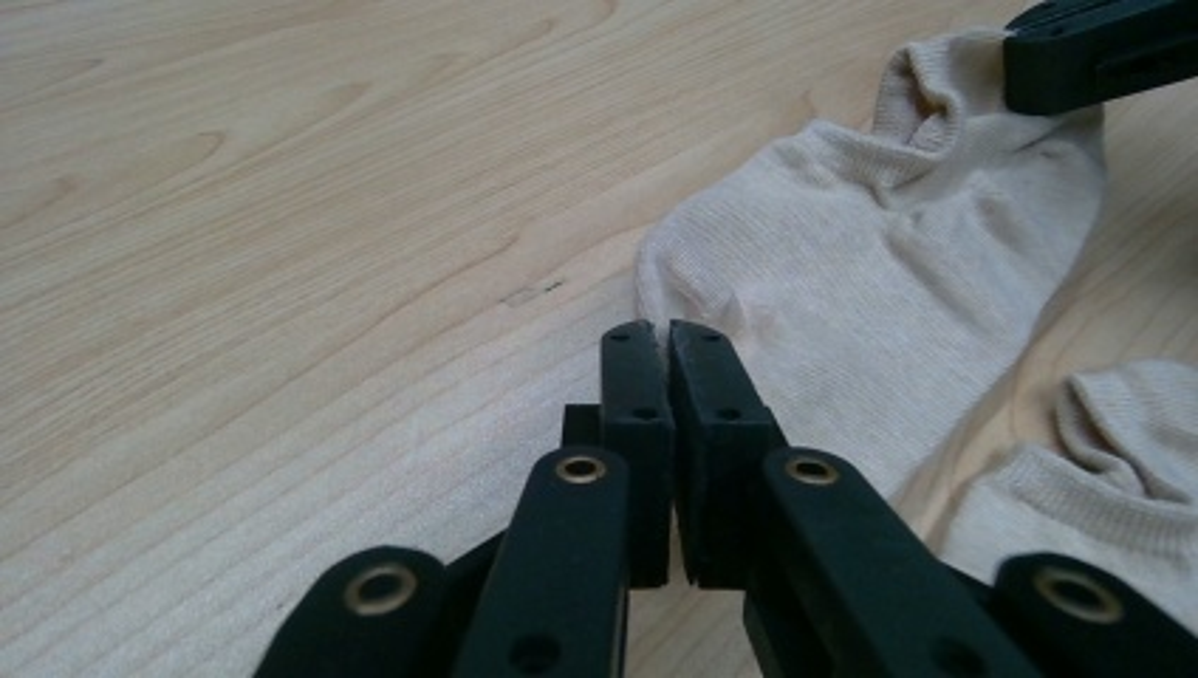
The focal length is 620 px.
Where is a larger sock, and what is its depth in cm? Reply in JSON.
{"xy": [874, 252], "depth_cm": 16.3}
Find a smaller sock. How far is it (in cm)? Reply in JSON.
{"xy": [1094, 501], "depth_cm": 12.4}
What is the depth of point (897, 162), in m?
0.168
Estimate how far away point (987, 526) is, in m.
0.115
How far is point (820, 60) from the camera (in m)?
0.251
